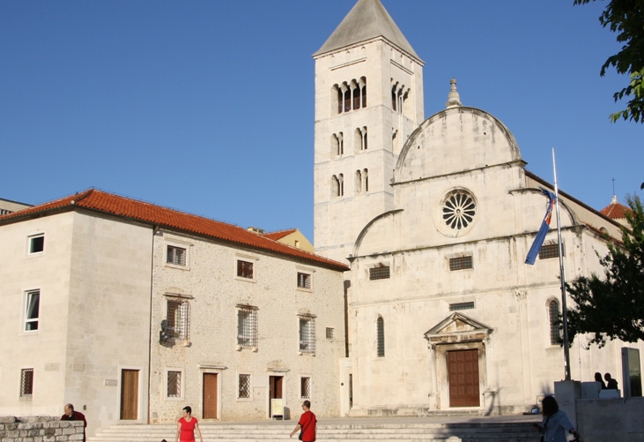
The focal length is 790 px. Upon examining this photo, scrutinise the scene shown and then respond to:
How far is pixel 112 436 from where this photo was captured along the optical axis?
98.3ft

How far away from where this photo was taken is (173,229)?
3510 centimetres

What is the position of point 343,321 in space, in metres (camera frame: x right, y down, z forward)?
(1.19, 5.59, 43.81)

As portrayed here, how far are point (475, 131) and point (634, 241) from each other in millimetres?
13168

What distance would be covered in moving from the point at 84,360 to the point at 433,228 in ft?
56.8

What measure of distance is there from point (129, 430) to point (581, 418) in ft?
55.9

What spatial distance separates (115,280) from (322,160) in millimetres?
33559

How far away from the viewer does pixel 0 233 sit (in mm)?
33973

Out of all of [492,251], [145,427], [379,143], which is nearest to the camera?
[145,427]

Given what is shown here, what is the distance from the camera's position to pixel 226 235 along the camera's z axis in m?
38.5

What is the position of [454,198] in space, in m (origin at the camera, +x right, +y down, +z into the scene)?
(6.49, -1.08, 38.42)

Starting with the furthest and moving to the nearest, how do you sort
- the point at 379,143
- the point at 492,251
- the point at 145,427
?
the point at 379,143
the point at 492,251
the point at 145,427

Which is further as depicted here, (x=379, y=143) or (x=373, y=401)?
(x=379, y=143)

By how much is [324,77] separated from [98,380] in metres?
40.6

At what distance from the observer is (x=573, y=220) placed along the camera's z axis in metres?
34.0

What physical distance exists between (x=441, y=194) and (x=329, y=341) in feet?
33.8

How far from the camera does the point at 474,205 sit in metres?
37.6

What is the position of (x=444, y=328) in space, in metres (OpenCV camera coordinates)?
(5.79, 5.08, 36.91)

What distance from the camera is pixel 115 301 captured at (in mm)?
32174

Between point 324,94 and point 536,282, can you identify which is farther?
point 324,94

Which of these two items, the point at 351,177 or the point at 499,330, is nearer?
the point at 499,330

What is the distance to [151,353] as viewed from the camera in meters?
33.2

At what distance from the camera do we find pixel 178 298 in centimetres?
3460
